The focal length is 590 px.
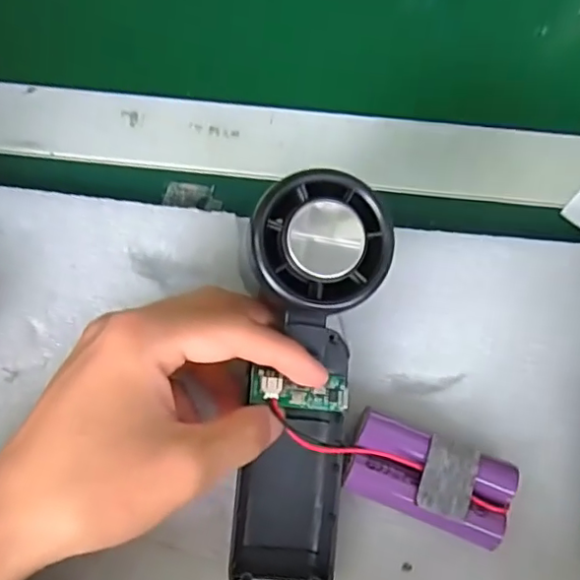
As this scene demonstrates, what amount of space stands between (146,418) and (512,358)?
0.174 metres

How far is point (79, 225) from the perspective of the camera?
0.277 meters

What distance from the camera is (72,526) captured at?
183 mm

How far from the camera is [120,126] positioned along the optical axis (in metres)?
0.306

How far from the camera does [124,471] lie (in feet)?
0.617

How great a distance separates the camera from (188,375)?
262 mm

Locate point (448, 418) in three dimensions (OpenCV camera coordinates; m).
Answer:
(0.070, 0.058, 0.272)

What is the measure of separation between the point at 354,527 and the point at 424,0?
1.062ft

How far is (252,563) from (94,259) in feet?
0.502

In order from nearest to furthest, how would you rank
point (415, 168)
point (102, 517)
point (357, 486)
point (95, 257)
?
point (102, 517)
point (357, 486)
point (95, 257)
point (415, 168)

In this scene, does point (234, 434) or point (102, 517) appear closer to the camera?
point (102, 517)

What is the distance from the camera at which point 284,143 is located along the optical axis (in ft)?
1.015

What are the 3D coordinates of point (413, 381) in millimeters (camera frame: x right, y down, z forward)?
(55, 42, 275)

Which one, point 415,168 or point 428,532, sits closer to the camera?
point 428,532

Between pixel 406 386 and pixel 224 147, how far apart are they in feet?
0.499

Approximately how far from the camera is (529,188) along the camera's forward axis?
1.011 ft

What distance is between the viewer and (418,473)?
245mm

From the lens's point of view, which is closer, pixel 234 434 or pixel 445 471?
pixel 234 434

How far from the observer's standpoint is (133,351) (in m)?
0.196

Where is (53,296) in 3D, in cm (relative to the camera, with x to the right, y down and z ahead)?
(-11.2, 0.3, 27.0)

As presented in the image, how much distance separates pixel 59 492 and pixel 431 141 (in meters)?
0.236

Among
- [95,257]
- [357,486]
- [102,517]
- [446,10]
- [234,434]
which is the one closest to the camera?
[102,517]

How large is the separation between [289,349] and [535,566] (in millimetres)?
145
